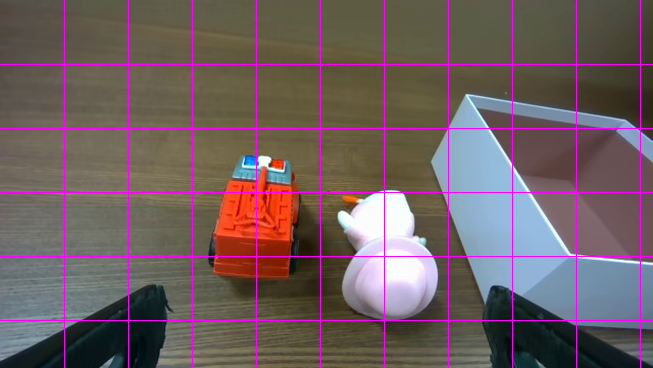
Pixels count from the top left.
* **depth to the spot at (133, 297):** 81 mm
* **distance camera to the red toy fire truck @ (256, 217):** 197 mm
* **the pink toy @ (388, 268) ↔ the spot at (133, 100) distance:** 346 mm
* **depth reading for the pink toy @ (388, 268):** 216 mm
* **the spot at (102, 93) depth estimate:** 381 mm
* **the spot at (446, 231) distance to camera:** 318 mm
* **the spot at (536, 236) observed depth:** 218 mm
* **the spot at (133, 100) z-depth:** 380 mm
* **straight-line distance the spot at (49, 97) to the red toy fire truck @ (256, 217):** 328 mm
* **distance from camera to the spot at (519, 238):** 233 mm
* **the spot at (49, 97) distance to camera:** 358 mm
